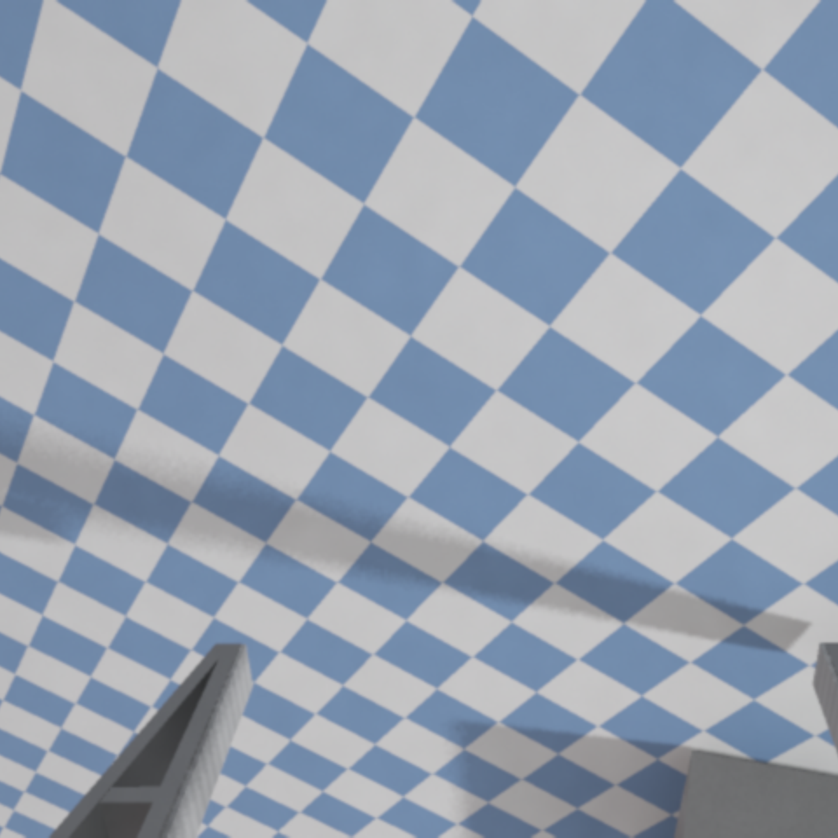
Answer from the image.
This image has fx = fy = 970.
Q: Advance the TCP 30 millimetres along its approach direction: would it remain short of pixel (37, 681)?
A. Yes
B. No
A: A
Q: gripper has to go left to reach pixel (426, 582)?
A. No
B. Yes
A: B
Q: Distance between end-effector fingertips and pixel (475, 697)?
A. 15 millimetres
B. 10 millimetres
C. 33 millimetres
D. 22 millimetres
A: C
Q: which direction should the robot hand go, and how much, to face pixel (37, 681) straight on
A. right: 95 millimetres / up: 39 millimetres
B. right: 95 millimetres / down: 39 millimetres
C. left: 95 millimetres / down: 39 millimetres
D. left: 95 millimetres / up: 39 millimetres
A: C
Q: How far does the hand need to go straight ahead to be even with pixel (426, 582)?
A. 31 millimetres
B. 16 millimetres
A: B
